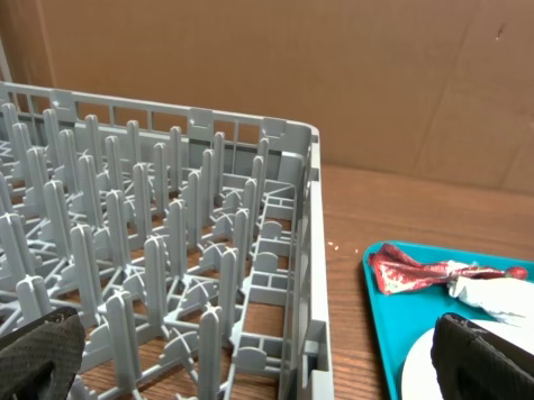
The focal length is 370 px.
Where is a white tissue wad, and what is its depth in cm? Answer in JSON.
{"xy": [517, 300], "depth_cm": 31.7}
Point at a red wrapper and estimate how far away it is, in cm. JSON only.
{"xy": [405, 275], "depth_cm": 35.7}
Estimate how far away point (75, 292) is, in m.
0.310
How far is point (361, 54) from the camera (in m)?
0.519
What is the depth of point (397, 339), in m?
0.307
